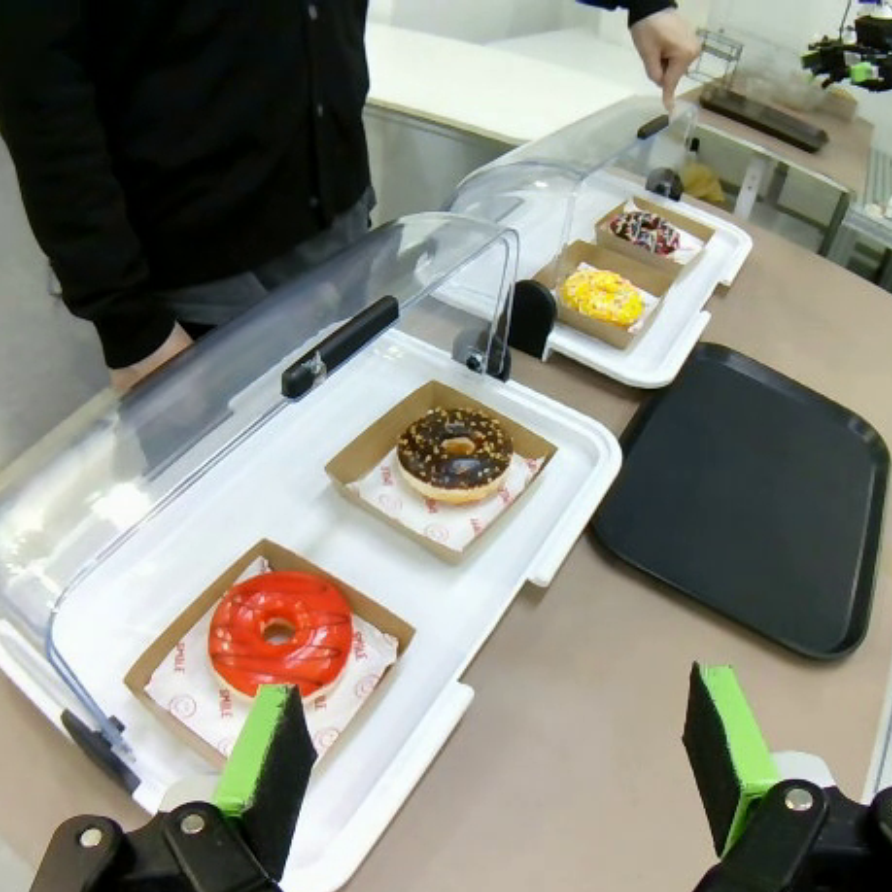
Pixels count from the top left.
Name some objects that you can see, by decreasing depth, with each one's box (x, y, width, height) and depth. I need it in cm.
- brown cardboard box: [818, 87, 41, 35], 206.6 cm
- black tray: [700, 86, 130, 68], 170.0 cm
- brown cardboard box: [595, 198, 120, 78], 84.5 cm
- chocolate donut: [610, 210, 70, 45], 84.4 cm
- brown cardboard box: [534, 241, 146, 109], 80.6 cm
- yellow donut: [562, 266, 83, 60], 73.3 cm
- white tray: [443, 175, 309, 214], 71.7 cm
- black tray: [593, 344, 297, 315], 61.2 cm
- clear plastic cover: [447, 97, 253, 181], 60.1 cm
- chocolate donut: [396, 408, 117, 95], 55.8 cm
- brown cardboard box: [326, 381, 232, 183], 54.8 cm
- red frosted donut: [208, 571, 146, 127], 43.7 cm

